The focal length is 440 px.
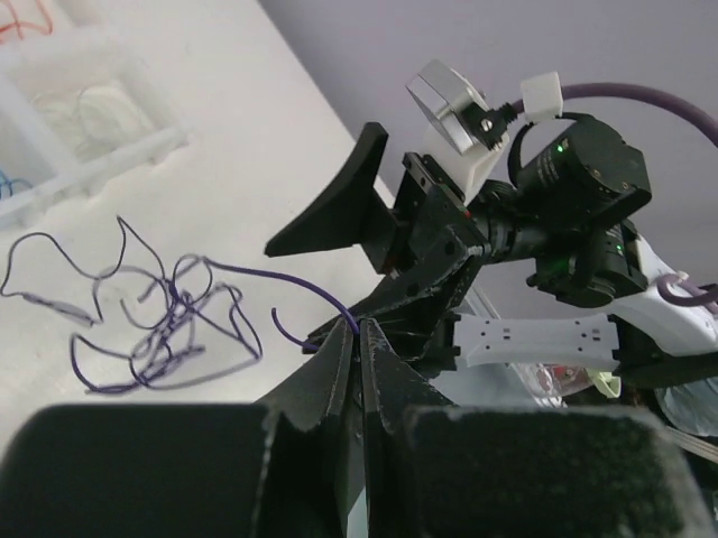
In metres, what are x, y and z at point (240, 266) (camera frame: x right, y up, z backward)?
(-0.159, 0.013, -0.576)

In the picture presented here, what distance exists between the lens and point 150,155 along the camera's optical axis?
497 millimetres

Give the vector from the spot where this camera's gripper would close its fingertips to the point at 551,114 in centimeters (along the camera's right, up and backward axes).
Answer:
(10.0, 10.1, -7.8)

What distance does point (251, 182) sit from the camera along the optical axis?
0.622m

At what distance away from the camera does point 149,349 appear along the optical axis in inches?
18.65

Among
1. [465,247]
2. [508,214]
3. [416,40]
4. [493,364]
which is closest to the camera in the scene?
[465,247]

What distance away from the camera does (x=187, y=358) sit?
1.635 feet

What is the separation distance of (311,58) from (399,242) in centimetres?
62.1

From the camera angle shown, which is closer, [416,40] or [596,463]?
[596,463]

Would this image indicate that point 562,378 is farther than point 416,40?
Yes

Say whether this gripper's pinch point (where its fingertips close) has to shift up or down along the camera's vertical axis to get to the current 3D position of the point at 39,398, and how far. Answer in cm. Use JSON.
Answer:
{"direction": "down", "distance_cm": 9.5}

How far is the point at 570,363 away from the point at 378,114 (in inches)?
21.04

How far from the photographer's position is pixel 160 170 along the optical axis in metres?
0.537

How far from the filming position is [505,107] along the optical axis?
23.3 centimetres

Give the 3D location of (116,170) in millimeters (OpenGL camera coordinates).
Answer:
(-263, 113, -468)

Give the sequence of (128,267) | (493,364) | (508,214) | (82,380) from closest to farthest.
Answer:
(508,214)
(82,380)
(128,267)
(493,364)

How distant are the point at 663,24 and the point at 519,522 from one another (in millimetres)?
701

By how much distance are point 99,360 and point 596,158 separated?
47.0 centimetres

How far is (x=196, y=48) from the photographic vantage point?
0.622m

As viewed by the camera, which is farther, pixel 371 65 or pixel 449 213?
pixel 371 65

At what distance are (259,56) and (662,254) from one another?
0.716 metres

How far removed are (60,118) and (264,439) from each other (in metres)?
0.573

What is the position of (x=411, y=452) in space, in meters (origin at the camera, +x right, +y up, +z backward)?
(0.004, -0.013, -0.032)

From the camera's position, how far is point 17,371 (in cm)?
39.4

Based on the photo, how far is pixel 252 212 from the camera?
0.610 metres

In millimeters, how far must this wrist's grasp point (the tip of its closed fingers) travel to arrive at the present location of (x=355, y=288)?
550

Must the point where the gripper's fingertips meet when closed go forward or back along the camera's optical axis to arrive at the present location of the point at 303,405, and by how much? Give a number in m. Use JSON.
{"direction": "back", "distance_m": 0.073}
